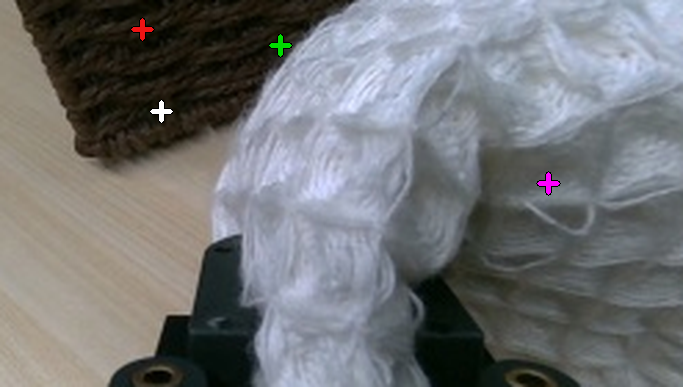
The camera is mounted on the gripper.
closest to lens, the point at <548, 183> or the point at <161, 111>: The point at <548, 183>
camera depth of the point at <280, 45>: 20 cm
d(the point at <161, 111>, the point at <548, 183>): 15 cm
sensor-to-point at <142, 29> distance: 18 cm
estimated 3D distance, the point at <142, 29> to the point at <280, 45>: 5 cm
